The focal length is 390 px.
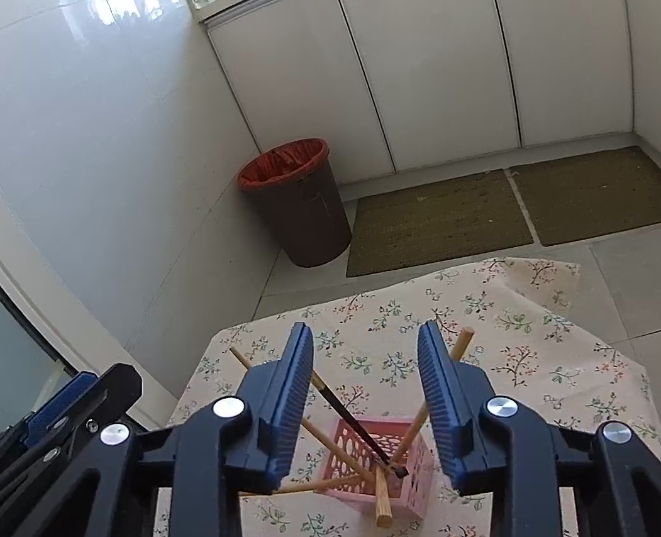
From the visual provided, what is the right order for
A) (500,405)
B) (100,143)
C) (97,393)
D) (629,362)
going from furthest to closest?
(100,143), (629,362), (97,393), (500,405)

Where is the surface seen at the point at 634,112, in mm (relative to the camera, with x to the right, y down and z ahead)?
(930, -467, 845)

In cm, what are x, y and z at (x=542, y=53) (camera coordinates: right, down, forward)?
(57.1, -58.3, 82.1)

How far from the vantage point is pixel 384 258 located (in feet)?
3.38

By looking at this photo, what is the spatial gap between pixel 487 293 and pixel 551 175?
2.574ft

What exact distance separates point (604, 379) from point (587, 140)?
983 millimetres

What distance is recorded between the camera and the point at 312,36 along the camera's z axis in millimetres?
918

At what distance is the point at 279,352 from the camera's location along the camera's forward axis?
54.2 cm

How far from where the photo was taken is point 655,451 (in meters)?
0.24

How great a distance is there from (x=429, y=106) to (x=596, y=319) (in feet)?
2.38

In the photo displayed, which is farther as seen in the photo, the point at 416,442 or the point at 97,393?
the point at 416,442

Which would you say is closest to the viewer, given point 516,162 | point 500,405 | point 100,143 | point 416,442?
point 500,405

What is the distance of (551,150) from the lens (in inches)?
40.80

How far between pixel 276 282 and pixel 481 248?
0.58 metres

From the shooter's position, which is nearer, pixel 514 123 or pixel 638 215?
pixel 638 215

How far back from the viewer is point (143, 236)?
0.71m

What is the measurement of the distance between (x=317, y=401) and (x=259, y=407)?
0.40 meters

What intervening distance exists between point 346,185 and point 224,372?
2.758 ft

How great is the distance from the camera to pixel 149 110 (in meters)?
0.74

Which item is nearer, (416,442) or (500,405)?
(500,405)

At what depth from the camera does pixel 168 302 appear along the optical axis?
0.76m

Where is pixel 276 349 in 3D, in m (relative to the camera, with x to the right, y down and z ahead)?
(-0.079, 0.117, 0.547)

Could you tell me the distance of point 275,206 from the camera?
3.219 ft
